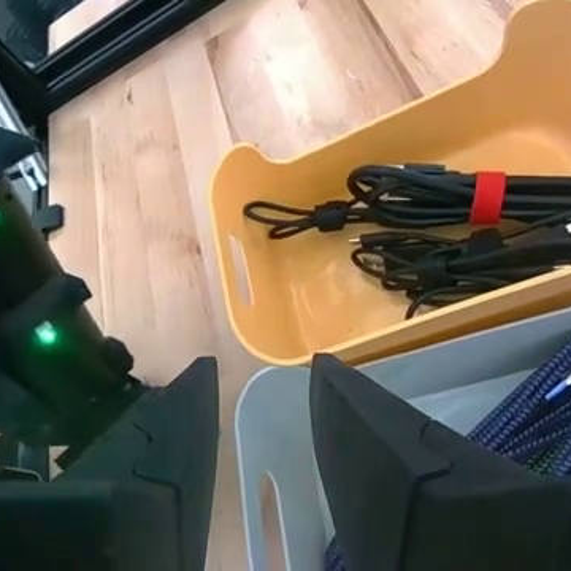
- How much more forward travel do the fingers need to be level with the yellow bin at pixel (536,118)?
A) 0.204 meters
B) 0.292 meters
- A) 0.204 meters
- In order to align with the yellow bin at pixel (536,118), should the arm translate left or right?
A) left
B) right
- B) right
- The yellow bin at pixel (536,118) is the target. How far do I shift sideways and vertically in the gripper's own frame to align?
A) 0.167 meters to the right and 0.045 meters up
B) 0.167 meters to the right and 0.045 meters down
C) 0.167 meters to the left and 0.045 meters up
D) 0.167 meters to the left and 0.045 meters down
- A) 0.167 meters to the right and 0.045 meters up
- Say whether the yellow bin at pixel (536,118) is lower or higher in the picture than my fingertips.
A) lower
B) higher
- B) higher
